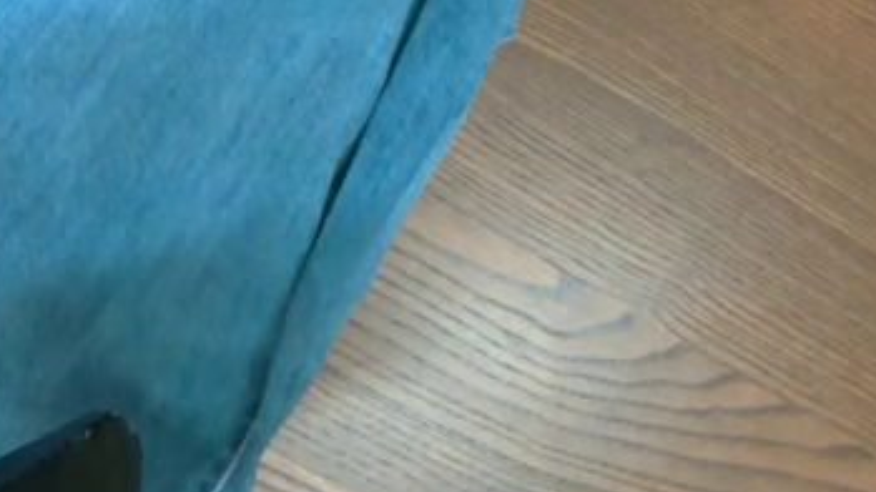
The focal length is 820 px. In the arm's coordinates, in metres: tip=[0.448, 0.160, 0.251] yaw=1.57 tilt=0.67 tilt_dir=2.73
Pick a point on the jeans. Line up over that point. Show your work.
Jeans: pixel (53, 146)
Where the gripper would land: (340, 339)
Gap right in the picture ≈ -0.103 m
Gap up in the picture ≈ 0.068 m
Picture right, in the arm's axes = (cos(yaw), sin(yaw)) = (cos(1.57), sin(1.57)) = (0.001, 1.000)
Picture up, in the arm's axes = (-sin(yaw), cos(yaw)) = (-1.000, 0.001)
Move = gap right × picture right + gap up × picture up = -0.103 × (0.001, 1.000) + 0.068 × (-1.000, 0.001) = (-0.068, -0.103) m
Goal = tip + move = (0.448, 0.160) + (-0.068, -0.103) = (0.380, 0.057) m
Distance to move = √((-0.068)² + (-0.103)²) = 0.123 m
Lined up before the move (within 0.02 m)? 0.123 ≥ 0.02, so no
